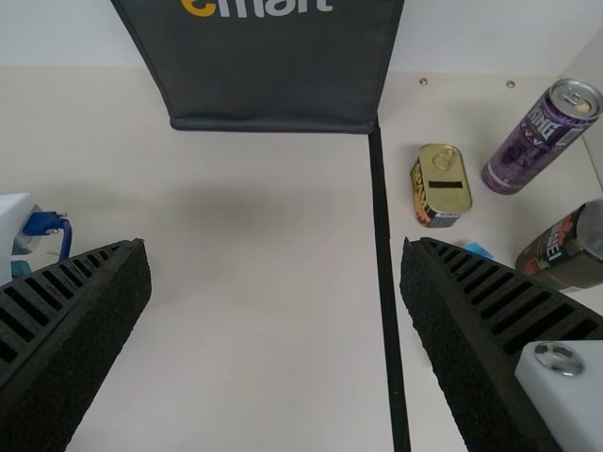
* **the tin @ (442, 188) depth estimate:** 45 centimeters.
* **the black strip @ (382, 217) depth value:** 49 centimeters.
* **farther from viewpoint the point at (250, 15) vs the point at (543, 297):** The point at (250, 15).
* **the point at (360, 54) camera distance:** 43 centimeters.
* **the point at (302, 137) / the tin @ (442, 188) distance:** 21 centimeters.
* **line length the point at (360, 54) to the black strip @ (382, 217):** 20 centimeters.
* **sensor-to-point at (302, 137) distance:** 54 centimeters.
